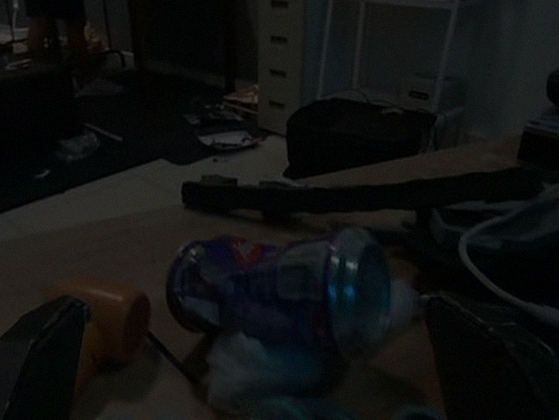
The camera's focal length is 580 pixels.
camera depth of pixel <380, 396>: 277 mm
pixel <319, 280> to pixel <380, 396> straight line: 67 mm
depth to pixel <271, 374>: 264 mm
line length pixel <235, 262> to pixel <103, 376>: 89 mm
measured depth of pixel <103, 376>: 283 mm
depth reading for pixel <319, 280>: 260 mm
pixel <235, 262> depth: 295 mm
